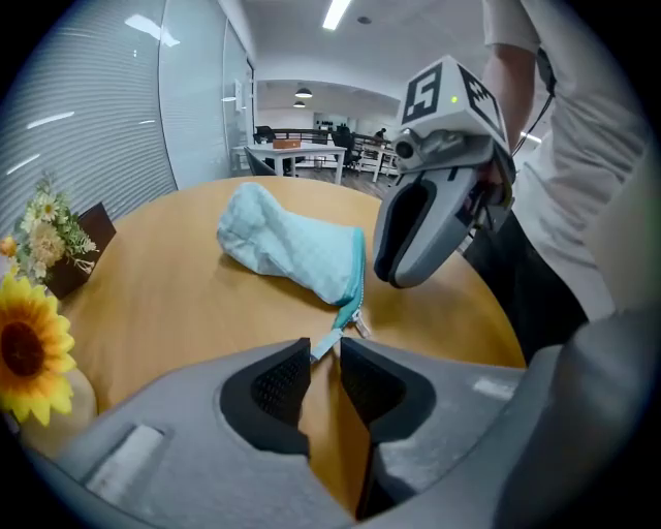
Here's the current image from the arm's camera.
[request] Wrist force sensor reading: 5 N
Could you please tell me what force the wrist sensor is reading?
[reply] The wrist force sensor is reading 5 N.
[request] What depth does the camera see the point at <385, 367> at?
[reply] 67 millimeters
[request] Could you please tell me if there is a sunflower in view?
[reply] Yes, there is a yellow sunflower on the left side.
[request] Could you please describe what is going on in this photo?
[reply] A wrist or hand-held camera looks over a round wooden table with a light blue zippered pouch on it, and its own gripper jaws are at the bottom. A person in a white top stands on the right beside a second grey gripper that carries black-and-white markers. Flowers sit on the left, and an office area with desks and chairs is visible in the background.
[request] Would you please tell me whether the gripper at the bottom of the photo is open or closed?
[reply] The gripper is open, with a gap between its jaws.
